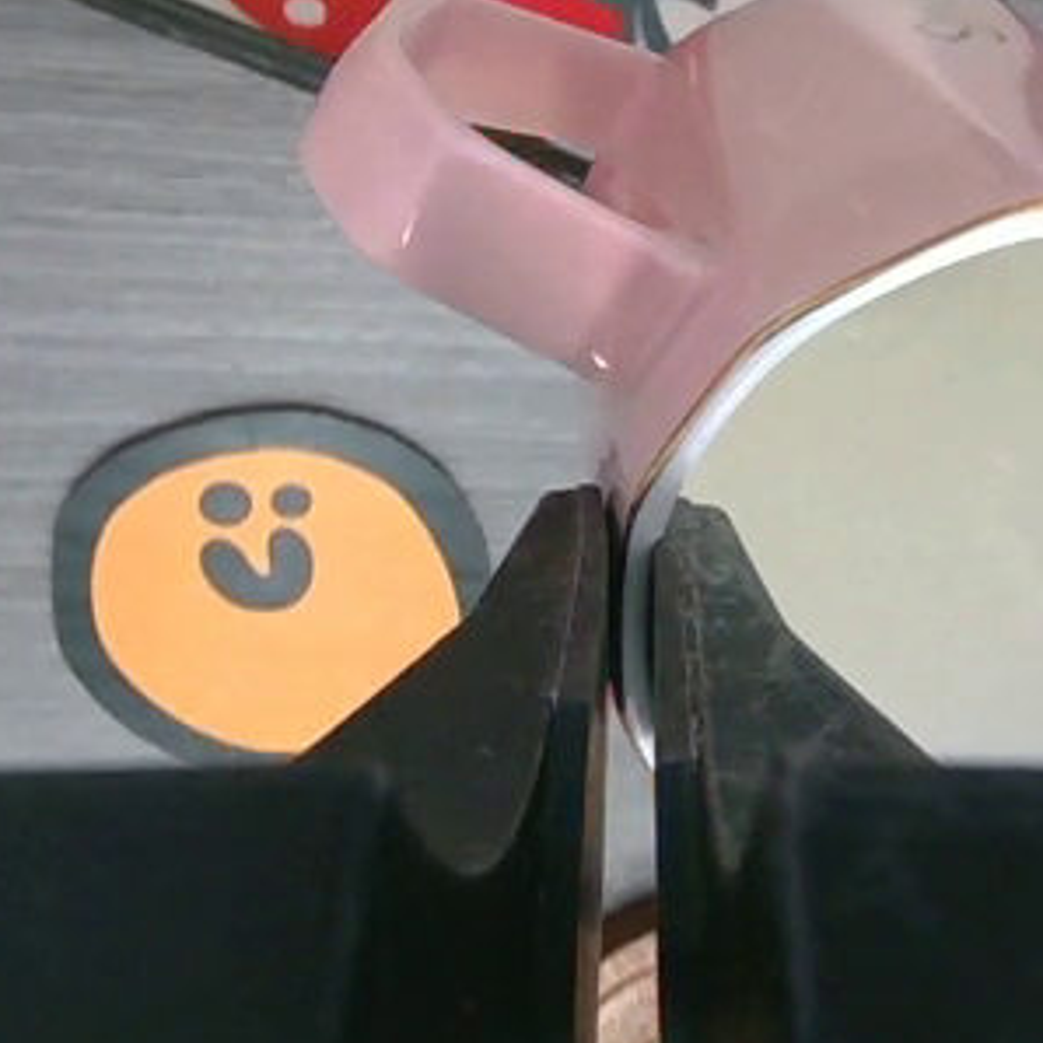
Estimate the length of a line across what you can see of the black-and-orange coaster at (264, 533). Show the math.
Physical size ≈ 8.1 cm
Edges: (93, 695), (404, 440)
Size in pixels = sqrt((404 - 93)^2 + (695 - 440)^2) = 402 px
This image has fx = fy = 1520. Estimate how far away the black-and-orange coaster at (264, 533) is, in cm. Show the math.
Distance = focal length * physical size / size in pixels = 1520 * 8.1 / 402 = 30.6 cm
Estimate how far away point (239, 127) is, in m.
0.26
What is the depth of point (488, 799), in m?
0.07
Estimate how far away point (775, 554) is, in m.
0.17
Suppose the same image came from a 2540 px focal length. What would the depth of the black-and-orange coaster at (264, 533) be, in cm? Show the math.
Distance = focal length * physical size / size in pixels = 2540 * 8.1 / 402 = 51.2 cm
